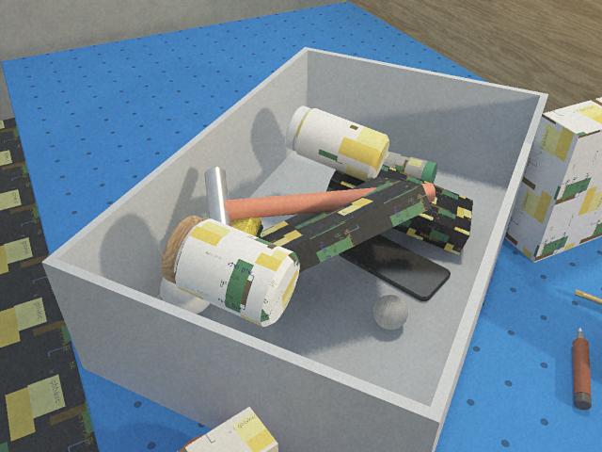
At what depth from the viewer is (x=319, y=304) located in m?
0.75

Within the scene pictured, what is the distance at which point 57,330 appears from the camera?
1702 millimetres

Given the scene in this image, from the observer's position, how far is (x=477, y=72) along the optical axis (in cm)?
128.5

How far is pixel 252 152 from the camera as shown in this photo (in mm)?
890

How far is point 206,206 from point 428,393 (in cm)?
38.7

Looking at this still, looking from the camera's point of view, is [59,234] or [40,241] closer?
[59,234]

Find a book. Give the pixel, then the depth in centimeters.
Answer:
(349, 221), 63.2 centimeters

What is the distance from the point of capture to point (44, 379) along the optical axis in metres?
1.57

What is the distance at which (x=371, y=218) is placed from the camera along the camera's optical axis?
637 mm

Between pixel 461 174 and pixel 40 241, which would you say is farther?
pixel 40 241

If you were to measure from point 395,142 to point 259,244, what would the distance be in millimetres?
517

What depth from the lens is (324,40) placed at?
1447 millimetres

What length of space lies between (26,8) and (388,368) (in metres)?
2.48

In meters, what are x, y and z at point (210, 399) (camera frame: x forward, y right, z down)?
(0.574, -0.091, 0.174)

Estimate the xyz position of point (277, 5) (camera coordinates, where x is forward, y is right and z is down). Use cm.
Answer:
(311.3, -13.1, -120.2)

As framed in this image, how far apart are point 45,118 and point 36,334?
0.82m

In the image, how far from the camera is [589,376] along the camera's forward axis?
2.119ft

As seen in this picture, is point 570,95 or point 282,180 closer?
point 282,180
